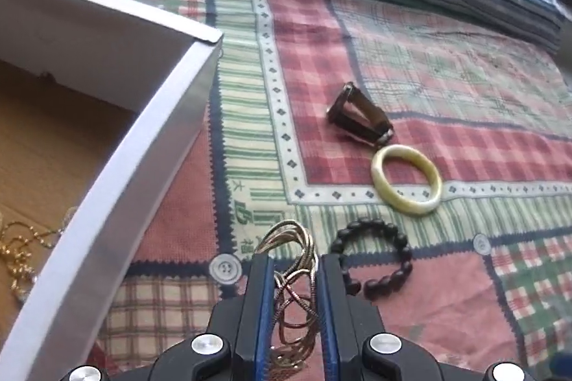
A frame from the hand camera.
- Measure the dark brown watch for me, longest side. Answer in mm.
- My estimate is 66 mm.
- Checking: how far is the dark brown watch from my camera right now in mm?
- Estimated at 375 mm.
